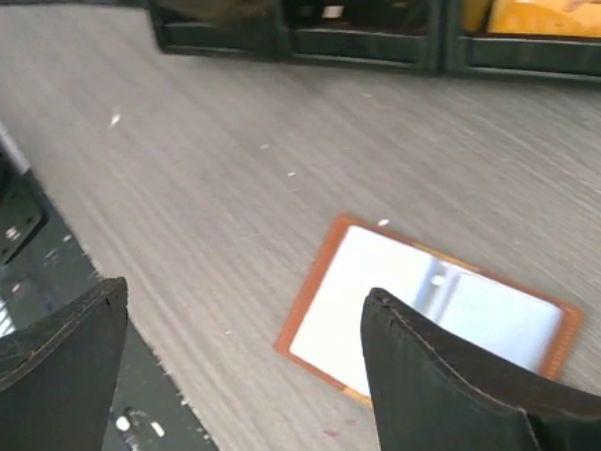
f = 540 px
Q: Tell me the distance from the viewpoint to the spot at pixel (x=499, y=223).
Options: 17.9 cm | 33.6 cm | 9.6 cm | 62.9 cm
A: 33.6 cm
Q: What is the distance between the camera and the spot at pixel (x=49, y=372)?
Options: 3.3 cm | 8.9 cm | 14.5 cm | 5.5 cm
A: 8.9 cm
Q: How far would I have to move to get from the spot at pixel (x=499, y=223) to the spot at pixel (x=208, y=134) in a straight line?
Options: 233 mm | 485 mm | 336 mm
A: 233 mm
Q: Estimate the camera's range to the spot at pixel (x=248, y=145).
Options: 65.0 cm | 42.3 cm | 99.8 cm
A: 42.3 cm
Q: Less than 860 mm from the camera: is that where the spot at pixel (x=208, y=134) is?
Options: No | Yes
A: Yes
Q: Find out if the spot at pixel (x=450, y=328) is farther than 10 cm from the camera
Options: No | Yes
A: Yes
